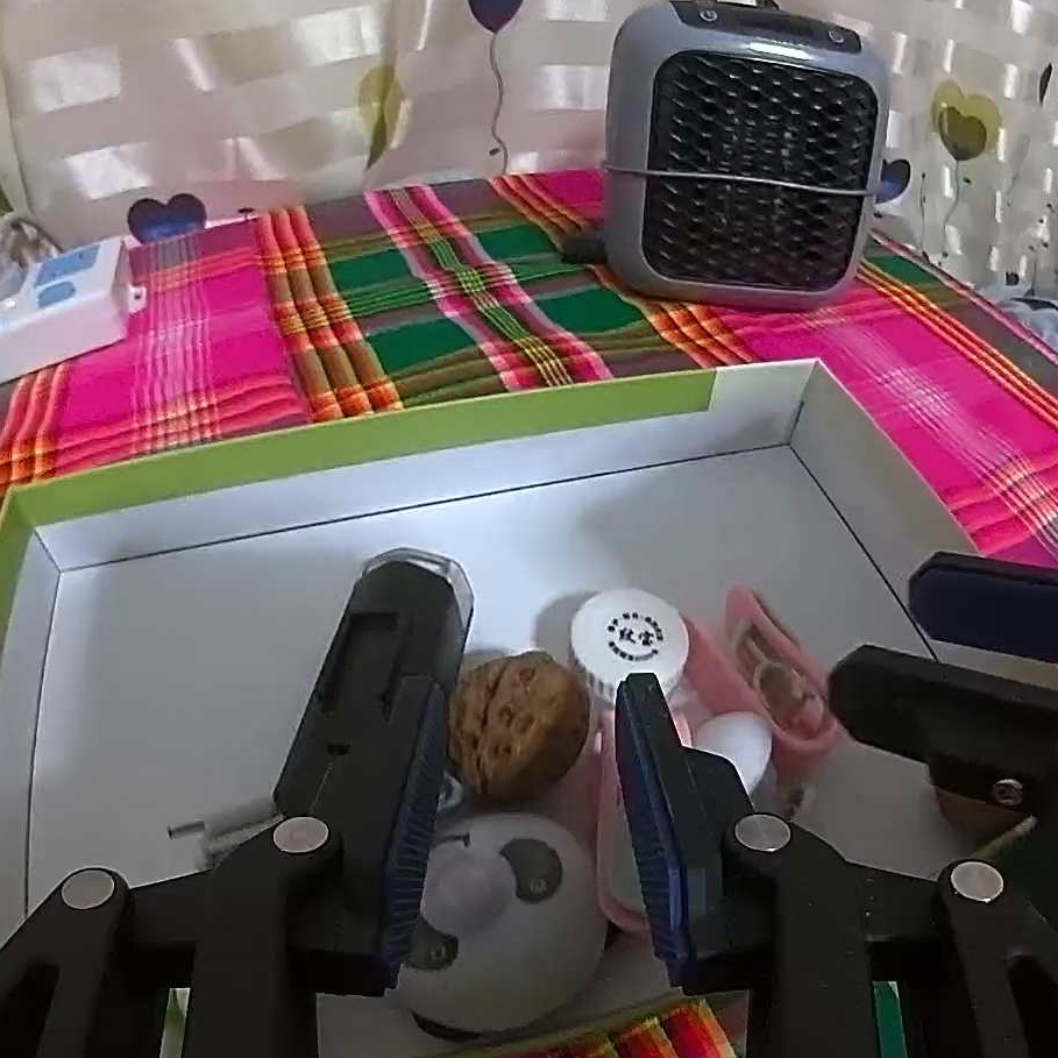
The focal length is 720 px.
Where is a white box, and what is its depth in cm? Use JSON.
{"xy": [205, 644], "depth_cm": 16.9}
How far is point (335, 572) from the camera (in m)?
0.187
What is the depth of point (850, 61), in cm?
21.8
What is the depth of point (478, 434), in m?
0.192
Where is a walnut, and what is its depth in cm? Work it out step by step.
Pixel: (519, 731)
Edge pixels: (519, 653), (519, 803)
Span in pixels = 803 - 653 = 150 px
Real span ≈ 2.9 cm
Depth = focal length · real span / span in pixels = 720 · 2.9 / 150 = 13.9 cm
